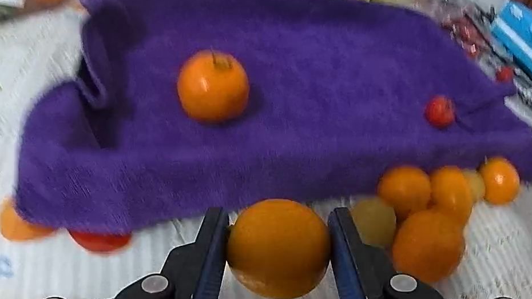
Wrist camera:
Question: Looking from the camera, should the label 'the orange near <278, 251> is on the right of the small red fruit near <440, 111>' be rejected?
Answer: Yes

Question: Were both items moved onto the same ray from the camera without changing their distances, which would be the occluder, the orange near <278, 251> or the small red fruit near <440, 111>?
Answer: The orange

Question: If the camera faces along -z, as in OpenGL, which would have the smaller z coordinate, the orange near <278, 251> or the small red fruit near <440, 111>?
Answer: The small red fruit

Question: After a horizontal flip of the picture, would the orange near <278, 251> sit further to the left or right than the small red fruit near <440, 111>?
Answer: Right

